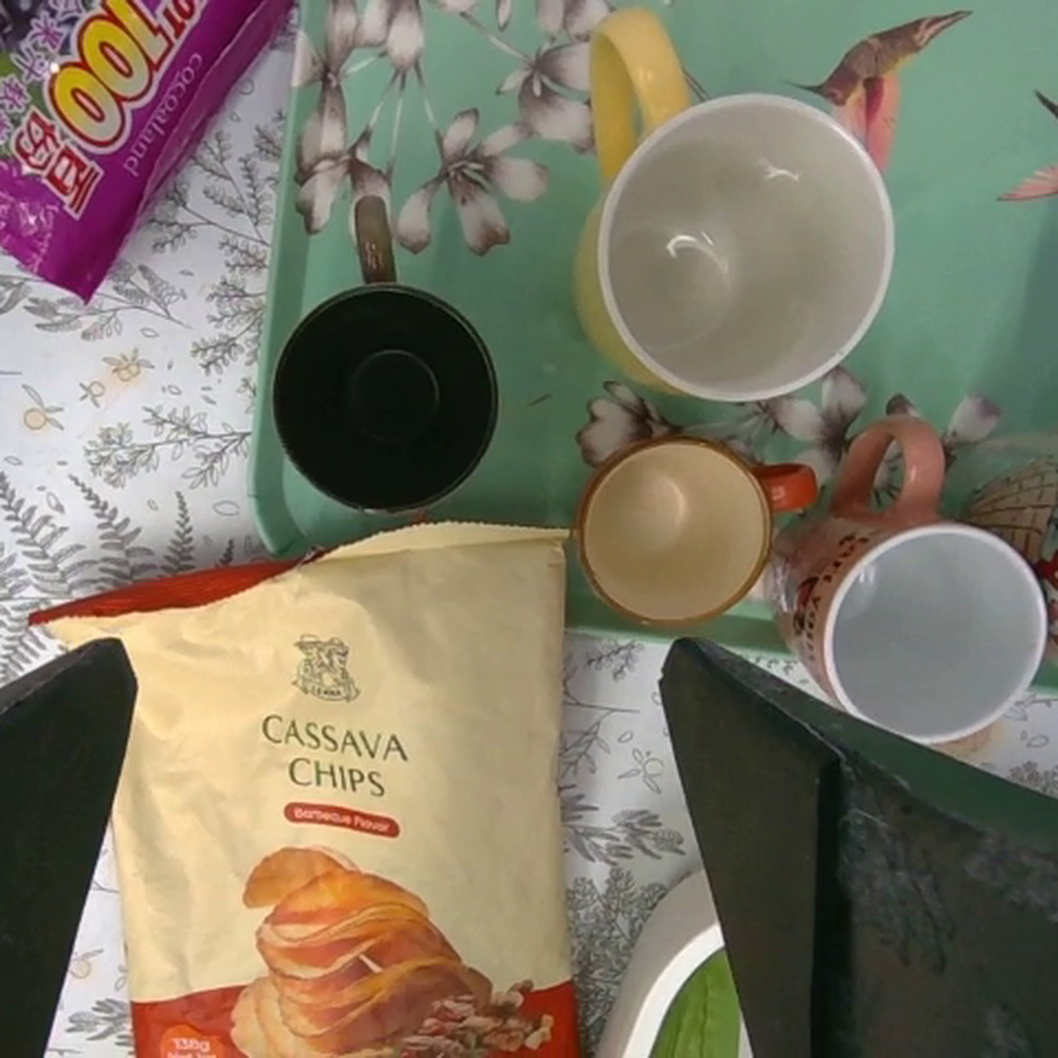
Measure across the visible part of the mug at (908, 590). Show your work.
Actual size ≈ 6.6 cm
Endpoints: (803, 663), (990, 534)
Size in pixels = √((990 - 803)² + (663 - 534)²) = 227 px
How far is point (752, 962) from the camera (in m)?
0.114
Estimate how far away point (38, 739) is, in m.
0.114
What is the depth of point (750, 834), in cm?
11.4
